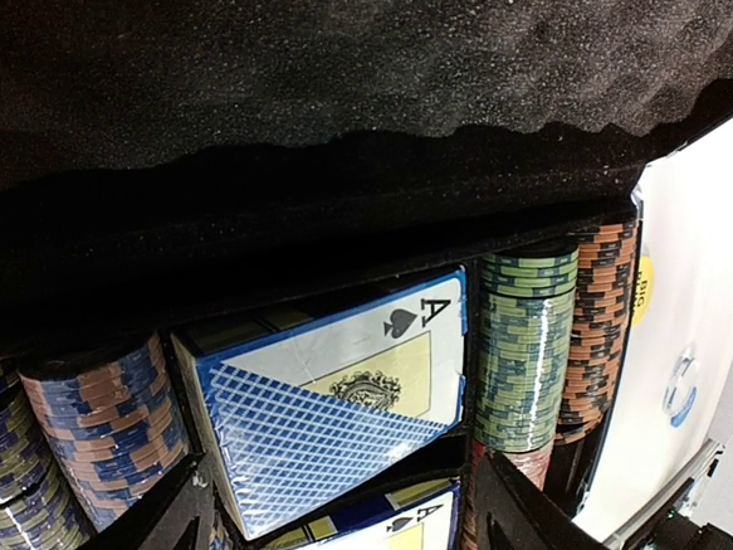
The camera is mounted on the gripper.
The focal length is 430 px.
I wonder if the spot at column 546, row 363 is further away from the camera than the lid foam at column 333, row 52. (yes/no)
yes
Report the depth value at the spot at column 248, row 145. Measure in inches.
I'd estimate 3.4 inches.
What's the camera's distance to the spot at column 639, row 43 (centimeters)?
The depth is 8.7 centimeters.
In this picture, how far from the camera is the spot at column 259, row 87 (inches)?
The spot at column 259, row 87 sits about 2.8 inches away.
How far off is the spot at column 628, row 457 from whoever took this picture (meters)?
Its depth is about 0.330 meters.
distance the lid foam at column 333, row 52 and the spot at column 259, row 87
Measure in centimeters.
Straight line: 1.5 centimeters.
